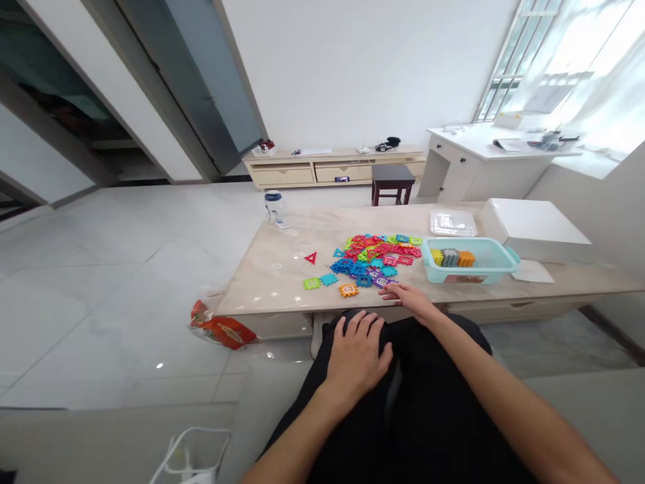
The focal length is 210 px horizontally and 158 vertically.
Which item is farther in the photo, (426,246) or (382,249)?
(382,249)

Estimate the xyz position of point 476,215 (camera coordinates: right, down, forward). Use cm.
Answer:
(70.7, -15.9, 88.7)

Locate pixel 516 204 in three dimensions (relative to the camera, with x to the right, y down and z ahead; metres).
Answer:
(0.777, -0.200, 0.751)

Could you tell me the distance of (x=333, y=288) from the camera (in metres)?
0.689

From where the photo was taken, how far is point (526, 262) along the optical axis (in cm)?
63.1

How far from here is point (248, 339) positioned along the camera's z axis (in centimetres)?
99.1

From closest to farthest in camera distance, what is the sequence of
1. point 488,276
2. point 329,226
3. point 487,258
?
point 488,276
point 487,258
point 329,226

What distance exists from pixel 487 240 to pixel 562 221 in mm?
314

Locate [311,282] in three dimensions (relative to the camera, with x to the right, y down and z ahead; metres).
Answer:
(-0.034, 0.177, 0.718)

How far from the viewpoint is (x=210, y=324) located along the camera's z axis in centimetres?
86.2

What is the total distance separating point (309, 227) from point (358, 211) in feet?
0.942

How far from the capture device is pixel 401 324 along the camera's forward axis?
520 mm

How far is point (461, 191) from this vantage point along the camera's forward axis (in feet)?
3.795

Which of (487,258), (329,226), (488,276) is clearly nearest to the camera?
(488,276)

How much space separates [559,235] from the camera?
1.988 feet

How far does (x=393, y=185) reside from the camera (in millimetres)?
1413

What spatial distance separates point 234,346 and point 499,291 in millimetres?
1075

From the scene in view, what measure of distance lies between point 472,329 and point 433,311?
0.149 m

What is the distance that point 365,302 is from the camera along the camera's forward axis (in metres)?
0.631

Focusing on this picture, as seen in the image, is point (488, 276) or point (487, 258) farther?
point (487, 258)

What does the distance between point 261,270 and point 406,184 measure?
1190 millimetres

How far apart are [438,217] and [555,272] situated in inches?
19.16

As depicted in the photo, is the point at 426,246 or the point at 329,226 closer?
the point at 426,246
